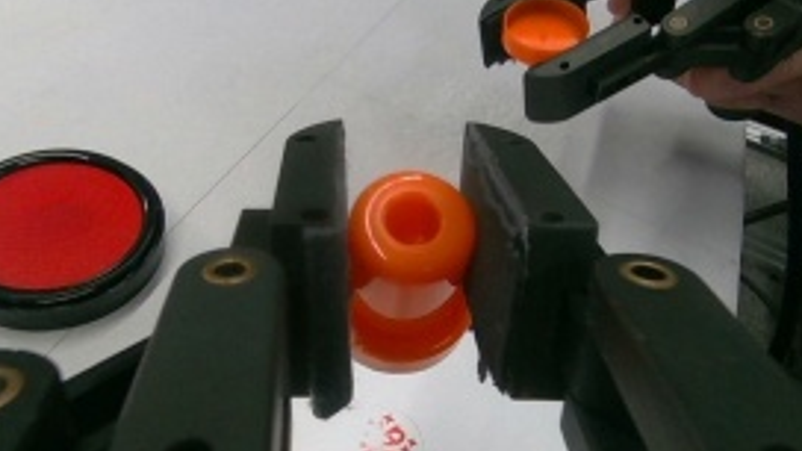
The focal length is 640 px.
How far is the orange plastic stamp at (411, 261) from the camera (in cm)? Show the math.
Physical size ≈ 3.3 cm
Endpoints: (411, 172), (411, 369)
Apparent size = 369 - 172 = 197 px
Depth = focal length * physical size / apparent size = 640 * 3.3 / 197 = 10.7 cm
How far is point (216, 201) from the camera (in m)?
0.240
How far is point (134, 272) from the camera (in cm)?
20.0
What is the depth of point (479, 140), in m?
0.106
